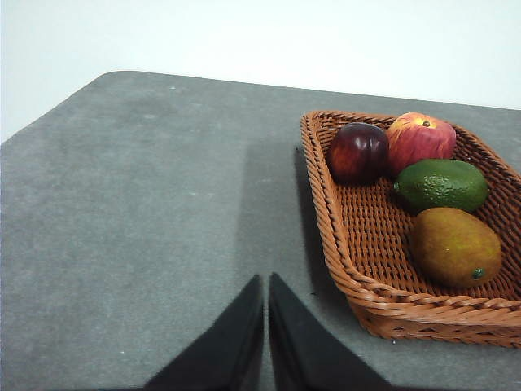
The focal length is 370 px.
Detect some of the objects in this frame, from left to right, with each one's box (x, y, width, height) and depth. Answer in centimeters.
- brown wicker basket: [301, 111, 220, 237], 32.9 cm
- red apple: [326, 122, 62, 63], 36.6 cm
- red apple: [386, 112, 70, 64], 36.9 cm
- green avocado: [394, 159, 94, 54], 33.1 cm

